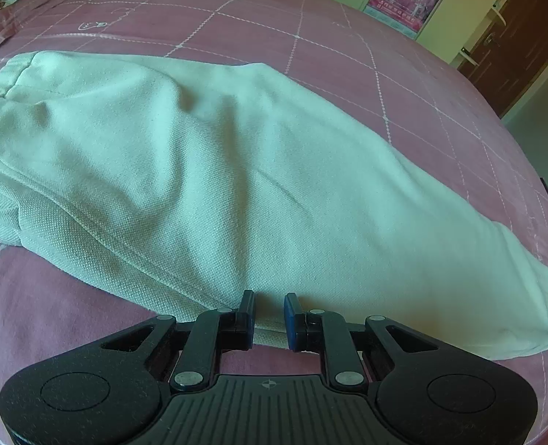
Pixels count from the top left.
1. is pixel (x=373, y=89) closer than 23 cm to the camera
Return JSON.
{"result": false}
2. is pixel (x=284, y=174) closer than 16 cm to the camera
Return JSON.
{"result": false}
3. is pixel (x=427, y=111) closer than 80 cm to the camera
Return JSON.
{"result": true}
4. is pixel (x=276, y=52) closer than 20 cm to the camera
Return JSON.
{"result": false}
